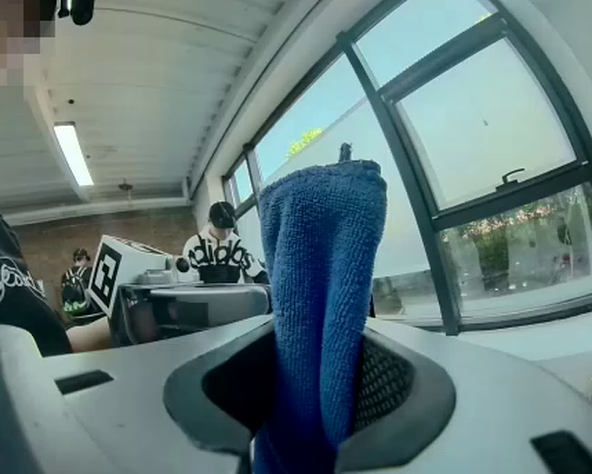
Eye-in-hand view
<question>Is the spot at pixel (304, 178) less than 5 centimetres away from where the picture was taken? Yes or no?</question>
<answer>no</answer>
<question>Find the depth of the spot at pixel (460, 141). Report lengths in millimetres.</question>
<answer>862</answer>
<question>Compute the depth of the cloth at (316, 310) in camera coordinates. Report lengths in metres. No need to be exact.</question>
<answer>0.08</answer>
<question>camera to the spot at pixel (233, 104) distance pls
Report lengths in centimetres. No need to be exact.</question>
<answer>191</answer>
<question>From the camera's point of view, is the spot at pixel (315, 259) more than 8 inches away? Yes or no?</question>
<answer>no</answer>
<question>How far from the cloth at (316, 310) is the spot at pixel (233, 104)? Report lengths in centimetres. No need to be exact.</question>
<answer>240</answer>
